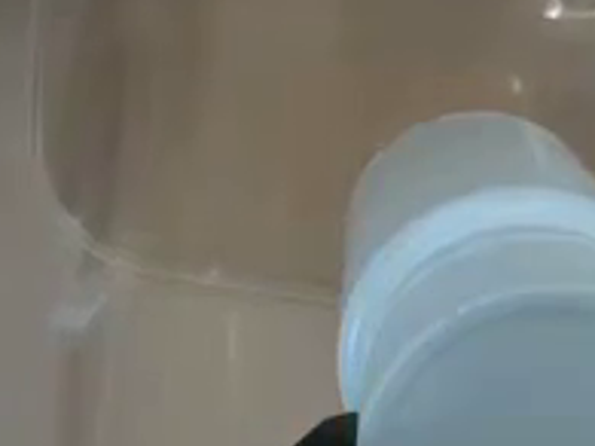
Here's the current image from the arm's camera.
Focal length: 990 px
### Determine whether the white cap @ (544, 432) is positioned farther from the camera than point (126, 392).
no

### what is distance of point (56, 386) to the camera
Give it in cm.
roughly 19.6 cm

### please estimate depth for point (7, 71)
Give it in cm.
roughly 18.3 cm

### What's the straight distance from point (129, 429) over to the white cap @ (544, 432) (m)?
roughly 0.128 m

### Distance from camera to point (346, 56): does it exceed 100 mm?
yes

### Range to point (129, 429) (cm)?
roughly 19.7 cm

